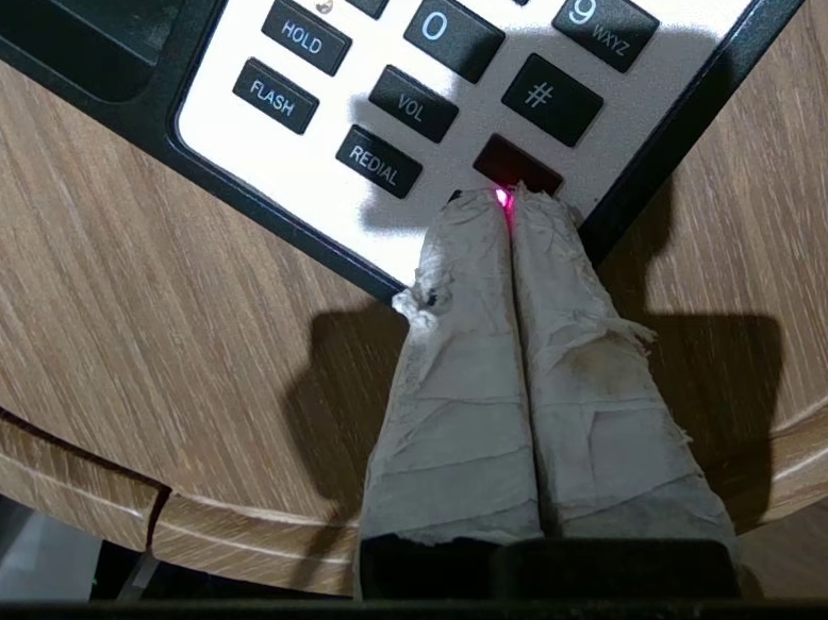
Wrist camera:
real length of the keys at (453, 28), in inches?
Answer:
I'd put the keys at (453, 28) at 0.6in.
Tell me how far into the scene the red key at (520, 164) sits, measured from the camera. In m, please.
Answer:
Its depth is about 0.122m.
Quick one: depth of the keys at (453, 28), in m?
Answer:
0.115m or so.
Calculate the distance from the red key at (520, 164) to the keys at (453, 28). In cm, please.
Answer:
It comes to 2.6cm.
